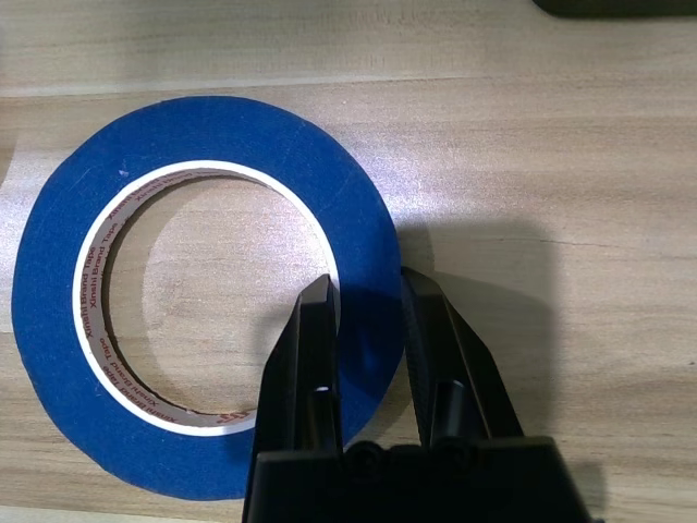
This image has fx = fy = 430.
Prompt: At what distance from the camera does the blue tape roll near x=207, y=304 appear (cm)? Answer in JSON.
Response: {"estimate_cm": 15.9}

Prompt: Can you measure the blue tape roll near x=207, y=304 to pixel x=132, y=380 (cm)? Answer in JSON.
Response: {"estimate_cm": 3.6}

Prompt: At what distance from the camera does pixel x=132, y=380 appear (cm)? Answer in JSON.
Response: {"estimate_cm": 14.4}

